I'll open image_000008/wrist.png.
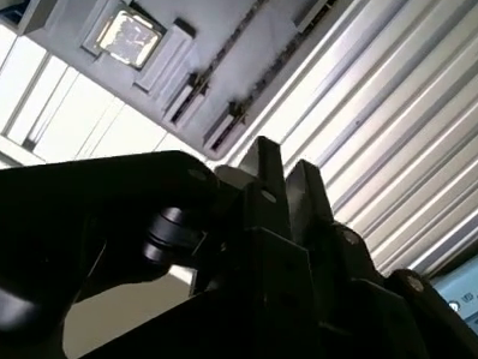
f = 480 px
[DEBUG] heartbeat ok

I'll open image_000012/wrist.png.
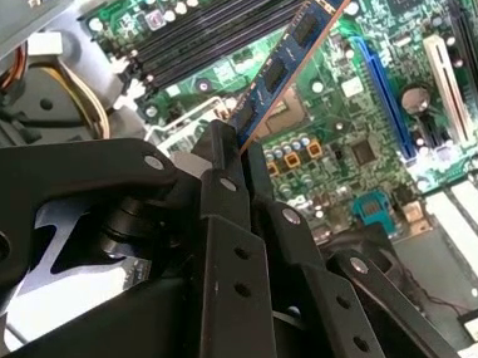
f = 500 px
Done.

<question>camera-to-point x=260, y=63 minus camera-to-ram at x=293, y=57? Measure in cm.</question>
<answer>20.0</answer>
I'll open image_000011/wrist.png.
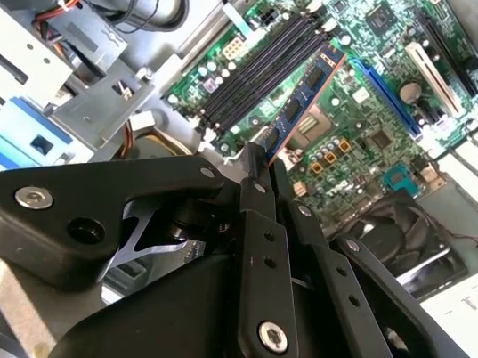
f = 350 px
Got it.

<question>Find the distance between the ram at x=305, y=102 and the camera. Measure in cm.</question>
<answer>14.8</answer>
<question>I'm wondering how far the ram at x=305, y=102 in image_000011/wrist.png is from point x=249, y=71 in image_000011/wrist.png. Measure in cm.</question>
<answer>19.5</answer>
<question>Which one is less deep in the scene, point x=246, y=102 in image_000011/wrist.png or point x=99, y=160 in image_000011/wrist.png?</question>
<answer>point x=99, y=160 in image_000011/wrist.png</answer>
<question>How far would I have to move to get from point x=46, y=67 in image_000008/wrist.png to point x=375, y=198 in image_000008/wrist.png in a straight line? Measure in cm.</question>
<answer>28.2</answer>
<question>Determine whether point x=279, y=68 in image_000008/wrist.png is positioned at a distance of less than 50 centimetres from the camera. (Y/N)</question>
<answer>Y</answer>
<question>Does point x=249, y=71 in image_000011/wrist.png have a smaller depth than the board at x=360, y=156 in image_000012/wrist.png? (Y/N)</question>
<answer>Y</answer>
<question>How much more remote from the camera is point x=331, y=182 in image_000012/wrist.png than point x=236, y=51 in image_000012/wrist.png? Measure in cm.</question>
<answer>5.8</answer>
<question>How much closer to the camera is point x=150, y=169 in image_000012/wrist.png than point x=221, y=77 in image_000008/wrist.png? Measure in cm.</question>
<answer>24.3</answer>
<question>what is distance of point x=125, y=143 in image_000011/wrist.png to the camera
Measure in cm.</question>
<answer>33.4</answer>
